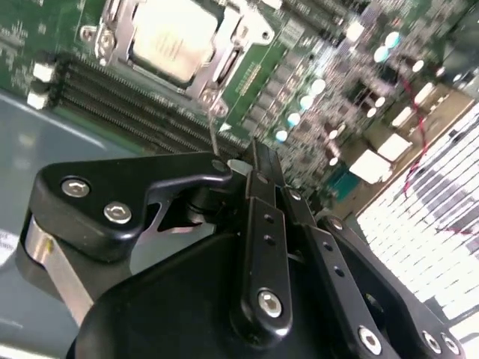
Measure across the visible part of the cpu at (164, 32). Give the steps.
Physical size ≈ 5.0 cm
Opposite edges: (133, 15), (211, 58)
Size in pixels = √((211 − 133)² + (58 − 15)²) = 89 px
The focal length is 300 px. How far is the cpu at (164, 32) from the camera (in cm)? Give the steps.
Depth = focal length × physical size ÷ size in pixels = 300 × 5.0 ÷ 89 = 16.9 cm
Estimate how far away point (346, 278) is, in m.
0.08
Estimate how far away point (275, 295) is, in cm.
6.6
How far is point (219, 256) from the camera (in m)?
0.08
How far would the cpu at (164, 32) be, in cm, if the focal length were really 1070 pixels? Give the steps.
Depth = focal length × physical size ÷ size in pixels = 1070 × 5.0 ÷ 89 = 60.1 cm
